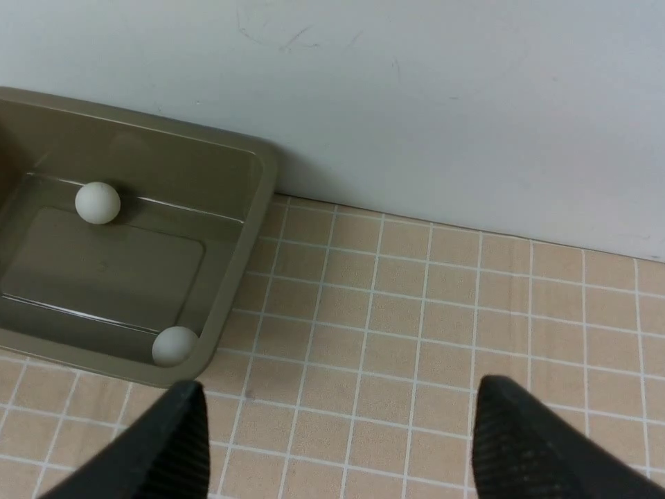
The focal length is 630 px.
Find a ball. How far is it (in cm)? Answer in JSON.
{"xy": [96, 202], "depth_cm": 58.8}
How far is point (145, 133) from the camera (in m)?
0.561
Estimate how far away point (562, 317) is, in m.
0.565
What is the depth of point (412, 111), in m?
0.495
